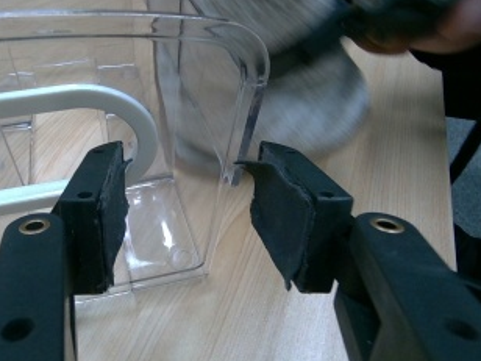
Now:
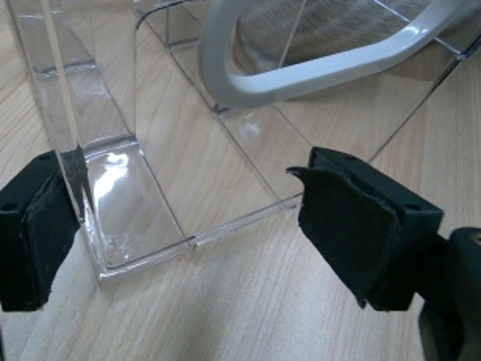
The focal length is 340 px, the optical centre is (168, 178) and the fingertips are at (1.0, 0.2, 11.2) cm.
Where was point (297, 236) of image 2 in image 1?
[176, 298]
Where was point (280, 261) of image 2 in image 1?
[155, 322]
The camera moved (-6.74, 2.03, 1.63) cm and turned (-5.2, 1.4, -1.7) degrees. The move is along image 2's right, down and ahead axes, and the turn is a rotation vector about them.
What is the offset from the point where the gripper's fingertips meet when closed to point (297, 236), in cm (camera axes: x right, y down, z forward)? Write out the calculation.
Same point in image 1: (176, 298)
Lens distortion: small
Without the rotation = (176, 298) rotated by (5.2, -1.4, 1.7) degrees = (165, 264)
Disparity in x = 165 - 297 = -132 px
Pixels from centre = 165 - 168 = -3 px
Depth = (focal length * move right - pixels from centre * move ahead) / disparity = (340 * (-6.74) - (-3) * 1.63) / (-132) = (-2291.6 - (-4.89)) / (-132) = -2286.71 / (-132) = 17.3 cm
Right of the camera = (x - centre x) * depth / focal length = (297 - 168) * 17.3 / 340 = 6.6 cm
Down from the camera = (y - centre y) * depth / focal length = (236 - 178) * 17.3 / 340 = 3.0 cm
Offset = (right, down, depth) - fingertips = (6.6, 3.0, 17.3) - (1.0, 0.2, 11.2) = (5.6, 2.8, 6.1) cm
Between the fingers? no
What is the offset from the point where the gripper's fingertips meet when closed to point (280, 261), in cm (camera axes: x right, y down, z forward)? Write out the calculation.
Same point in image 1: (155, 322)
Lens distortion: small
Without the rotation = (155, 322) rotated by (5.2, -1.4, 1.7) degrees = (144, 286)
Disparity in x = 144 - 280 = -136 px
Pixels from centre = 144 - 168 = -24 px
Depth = (focal length * move right - pixels from centre * move ahead) / disparity = (340 * (-6.74) - (-24) * 1.63) / (-136) = (-2291.6 - (-39.12)) / (-136) = -2252.48 / (-136) = 16.6 cm
Right of the camera = (x - centre x) * depth / focal length = (280 - 168) * 16.6 / 340 = 5.5 cm
Down from the camera = (y - centre y) * depth / focal length = (261 - 178) * 16.6 / 340 = 4.1 cm
Offset = (right, down, depth) - fingertips = (5.5, 4.1, 16.6) - (1.0, 0.2, 11.2) = (4.5, 3.9, 5.4) cm
Between the fingers? no
